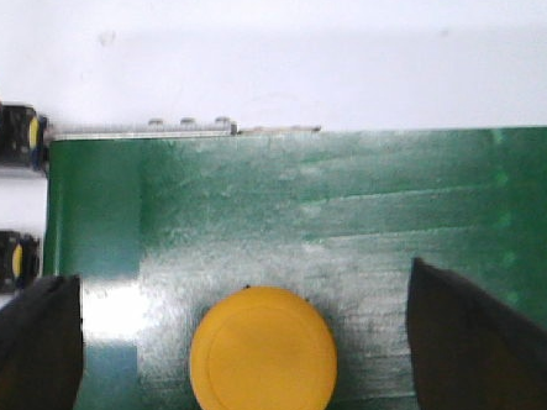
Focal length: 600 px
Along the viewing direction, how far away is pixel (136, 145), in cm?
About 24.2 centimeters.
Looking at this photo, what's the depth of pixel (184, 88), in cm?
About 32.0 centimeters.
Which one is closer to the lens, pixel (43, 210) or pixel (43, 301), in this image?
Pixel (43, 301).
Give the depth of pixel (398, 279) relative to the camera. (Unit: cm)
About 23.6 centimeters.
Calculate the distance from pixel (43, 301) to pixel (298, 35). (Unit: cm)
About 25.7 centimeters.
is the camera less than 20 centimeters away from pixel (300, 36)
No.
Can you tell how far pixel (298, 35) is from the camera, in cm?
About 32.5 centimeters.
